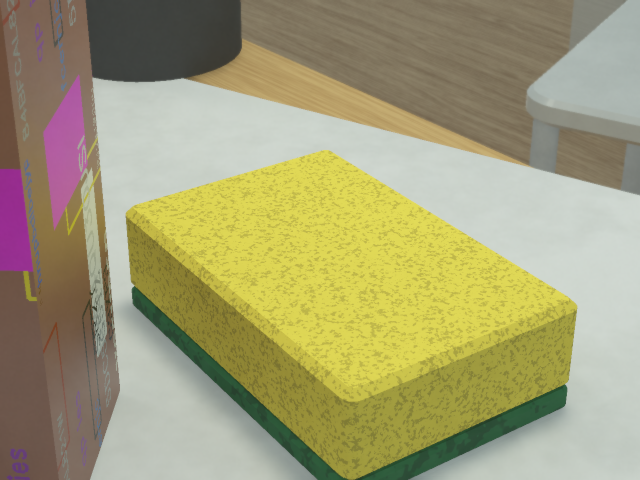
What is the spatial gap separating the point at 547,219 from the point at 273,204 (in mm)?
101

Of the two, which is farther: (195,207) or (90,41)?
(90,41)

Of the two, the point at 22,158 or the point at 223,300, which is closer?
the point at 22,158

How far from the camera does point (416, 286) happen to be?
29.9 cm

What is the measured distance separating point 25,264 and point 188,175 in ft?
0.621

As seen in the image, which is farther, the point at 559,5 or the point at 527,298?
the point at 559,5

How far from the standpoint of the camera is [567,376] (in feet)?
0.993

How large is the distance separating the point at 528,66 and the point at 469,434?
2423 millimetres

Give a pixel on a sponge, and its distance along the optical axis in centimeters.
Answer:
(349, 317), 28.7 centimeters

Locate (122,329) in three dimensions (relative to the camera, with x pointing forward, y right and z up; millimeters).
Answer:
(338, -52, -24)

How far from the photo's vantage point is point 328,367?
27.0 cm

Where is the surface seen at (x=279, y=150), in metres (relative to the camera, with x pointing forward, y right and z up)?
(0.436, -0.014, 0.031)

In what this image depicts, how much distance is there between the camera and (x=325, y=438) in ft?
0.900

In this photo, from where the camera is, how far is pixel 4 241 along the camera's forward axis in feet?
0.752

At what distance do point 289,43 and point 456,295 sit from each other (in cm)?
250.4

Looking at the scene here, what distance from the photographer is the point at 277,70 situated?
0.504 m

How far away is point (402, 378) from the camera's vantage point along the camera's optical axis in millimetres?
269

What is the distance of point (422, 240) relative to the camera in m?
0.318
